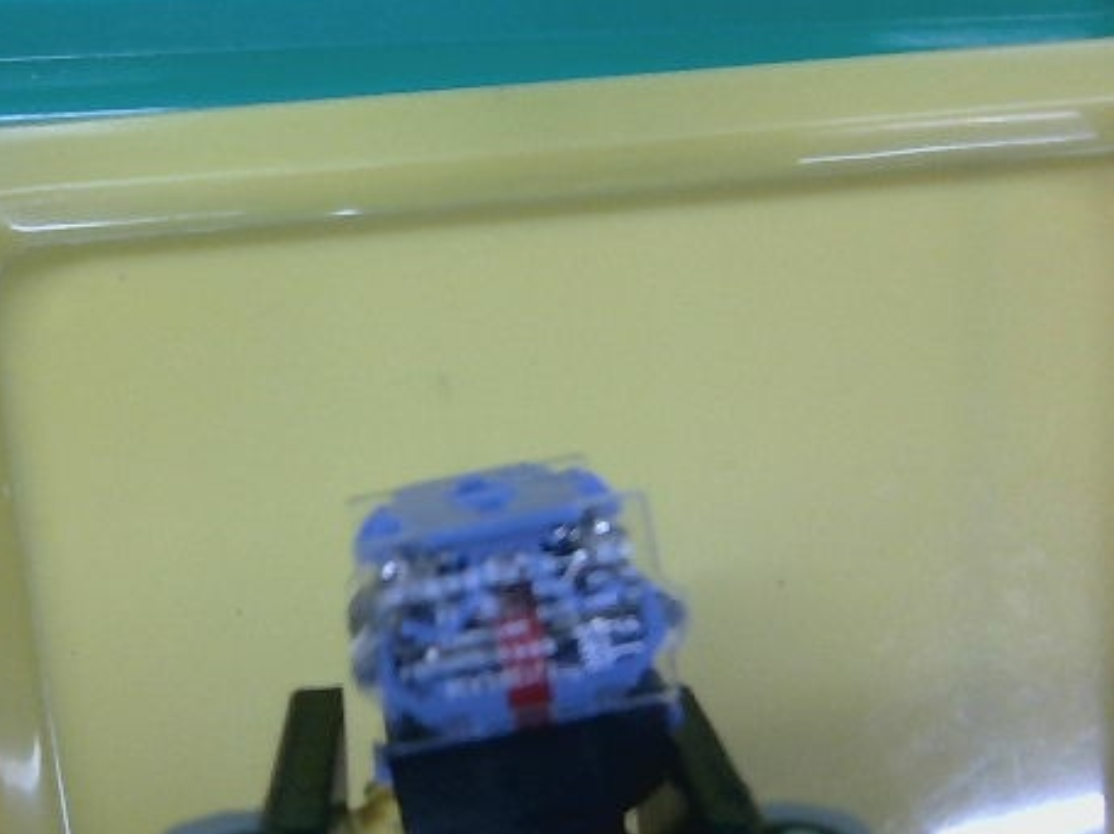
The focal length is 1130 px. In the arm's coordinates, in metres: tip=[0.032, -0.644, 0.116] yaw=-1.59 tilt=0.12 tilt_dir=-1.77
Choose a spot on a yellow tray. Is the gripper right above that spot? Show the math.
Yellow tray: pixel (844, 308)
Where the gripper would land: (492, 762)
Offset right in the picture ~ 0.110 m
Offset up in the picture ~ 0.053 m
Picture right, in the arm's axes = (cos(yaw), sin(yaw)) = (cos(-1.59), sin(-1.59)) = (-0.019, -1.000)
Picture up, in the arm's axes = (-sin(yaw), cos(yaw)) = (1.000, -0.019)
Move = offset right * picture right + offset up * picture up = 0.110 * (-0.019, -1.000) + 0.053 * (1.000, -0.019) = (0.051, -0.111) m
Goal = tip + move = (0.032, -0.644) + (0.051, -0.111) = (0.083, -0.755) m
Distance to move = sqrt(0.051**2 + (-0.111)**2) = 0.122 m
Lined up (within 0.02 m)? 0.122 >= 0.02, so no
